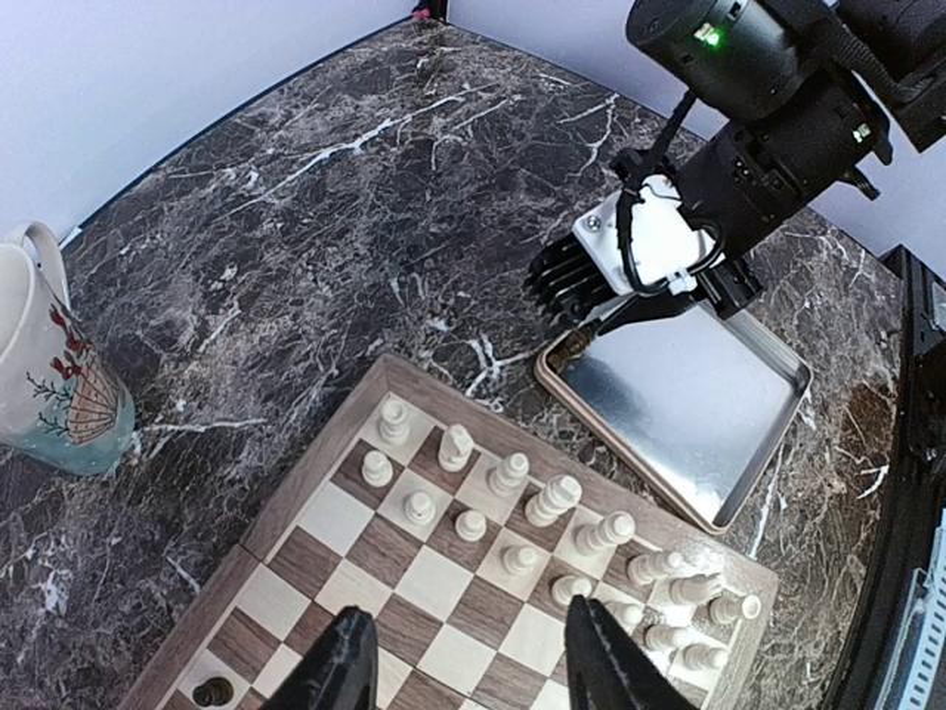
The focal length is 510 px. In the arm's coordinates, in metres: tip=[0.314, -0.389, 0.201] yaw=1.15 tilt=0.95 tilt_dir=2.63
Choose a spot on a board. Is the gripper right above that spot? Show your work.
Board: at (470, 635)
Spot straight below the gripper: (434, 627)
Gap right in the image: about 0.019 m
Gap up in the image: about -0.005 m
Image right, in the arm's axes = (cos(yaw), sin(yaw)) = (cos(1.15), sin(1.15)) = (0.408, 0.913)
Image up, in the arm's axes = (-sin(yaw), cos(yaw)) = (-0.913, 0.408)
Move = gap right * image right + gap up * image up = 0.019 * (0.408, 0.913) + (-0.005) * (-0.913, 0.408) = (0.012, 0.015) m
New position = tip + move = (0.314, -0.389) + (0.012, 0.015) = (0.326, -0.374) m
Length of the move = sqrt(0.012^2 + 0.015^2) = 0.019 m
Lined up (within 0.02 m)? 0.019 < 0.02, so yes
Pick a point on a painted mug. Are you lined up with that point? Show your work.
Painted mug: at (67, 410)
Spot straight below the gripper: (434, 627)
Gap right in the image: about -0.199 m
Gap up in the image: about 0.085 m
Image right, in the arm's axes = (cos(yaw), sin(yaw)) = (cos(1.15), sin(1.15)) = (0.408, 0.913)
Image up, in the arm's axes = (-sin(yaw), cos(yaw)) = (-0.913, 0.408)
Move = gap right * image right + gap up * image up = -0.199 * (0.408, 0.913) + 0.085 * (-0.913, 0.408) = (-0.159, -0.147) m
New position = tip + move = (0.314, -0.389) + (-0.159, -0.147) = (0.155, -0.536) m
Length of the move = sqrt((-0.159)^2 + (-0.147)^2) = 0.217 m
Lined up (within 0.02 m)? 0.217 >= 0.02, so no
